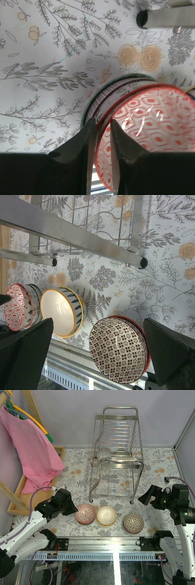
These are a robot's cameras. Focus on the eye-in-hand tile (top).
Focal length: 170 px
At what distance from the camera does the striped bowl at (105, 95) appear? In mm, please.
158 mm or so.

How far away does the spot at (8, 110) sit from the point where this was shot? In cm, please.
About 20.4 cm from the camera.

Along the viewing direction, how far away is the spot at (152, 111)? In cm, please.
I'd estimate 19.5 cm.

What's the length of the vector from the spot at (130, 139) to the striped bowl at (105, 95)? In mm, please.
Just about 69 mm.

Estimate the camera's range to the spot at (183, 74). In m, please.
It's roughly 0.287 m from the lens.

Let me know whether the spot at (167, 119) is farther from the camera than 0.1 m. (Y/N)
Y

